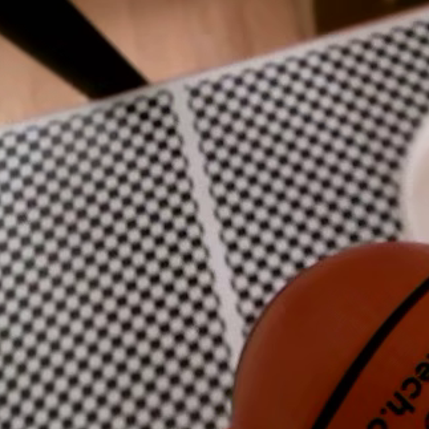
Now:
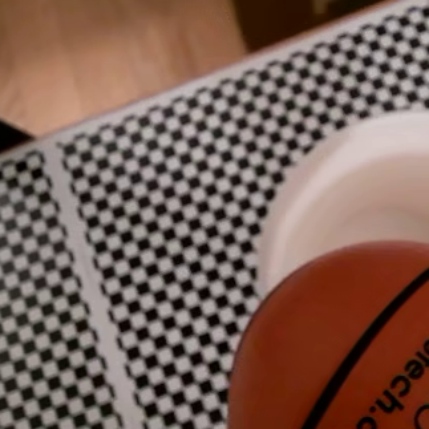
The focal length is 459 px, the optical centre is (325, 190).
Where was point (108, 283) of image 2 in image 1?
[220, 210]
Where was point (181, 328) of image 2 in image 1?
[279, 255]
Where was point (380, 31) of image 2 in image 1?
out of view
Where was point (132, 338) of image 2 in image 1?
[237, 258]
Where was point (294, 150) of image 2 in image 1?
[388, 114]
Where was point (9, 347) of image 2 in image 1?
[131, 255]
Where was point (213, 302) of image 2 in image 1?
[308, 236]
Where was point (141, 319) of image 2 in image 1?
[246, 243]
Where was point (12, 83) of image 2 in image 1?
hidden
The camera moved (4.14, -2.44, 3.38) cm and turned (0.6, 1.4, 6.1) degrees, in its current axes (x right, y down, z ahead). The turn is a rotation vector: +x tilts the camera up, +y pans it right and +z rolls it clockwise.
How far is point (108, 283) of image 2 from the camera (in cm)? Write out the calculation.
Same point in image 1: (220, 210)
Lens distortion: small
Corrected for the turn = (220, 210) rotated by (-0.6, -1.4, -6.1) degrees = (211, 227)
Parallax in x = 211 - 108 = 103 px
Pixels from centre = 211 - 325 = -114 px
Depth = (focal length · move right - pixels from centre · move ahead) / parallax = (459 · 4.14 - (-114) · 3.38) / 103 = (1900.26 - (-385.32)) / 103 = 2285.58 / 103 = 22.2 cm
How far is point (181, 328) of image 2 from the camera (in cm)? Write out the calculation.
Same point in image 1: (279, 255)
Lens distortion: small
Corrected for the turn = (279, 255) rotated by (-0.6, -1.4, -6.1) degrees = (275, 265)
Parallax in x = 275 - 181 = 94 px
Pixels from centre = 275 - 325 = -50 px
Depth = (focal length · move right - pixels from centre · move ahead) / parallax = (459 · 4.14 - (-50) · 3.38) / 94 = (1900.26 - (-169)) / 94 = 2069.26 / 94 = 22.0 cm
